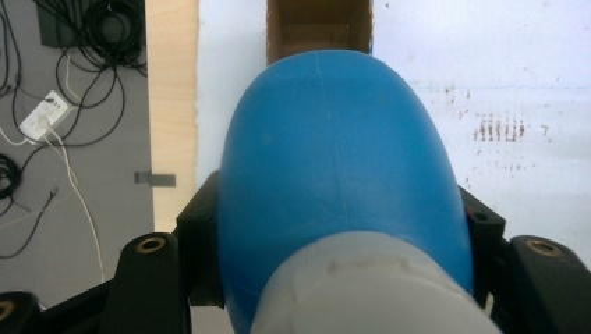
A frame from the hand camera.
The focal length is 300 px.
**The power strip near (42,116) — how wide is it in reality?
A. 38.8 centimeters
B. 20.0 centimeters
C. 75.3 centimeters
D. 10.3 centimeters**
D.

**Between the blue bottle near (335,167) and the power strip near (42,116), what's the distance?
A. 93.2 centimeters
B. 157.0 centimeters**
B.

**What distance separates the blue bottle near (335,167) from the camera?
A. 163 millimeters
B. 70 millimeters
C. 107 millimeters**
B.

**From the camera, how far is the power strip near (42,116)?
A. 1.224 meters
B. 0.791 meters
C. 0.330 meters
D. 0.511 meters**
A.

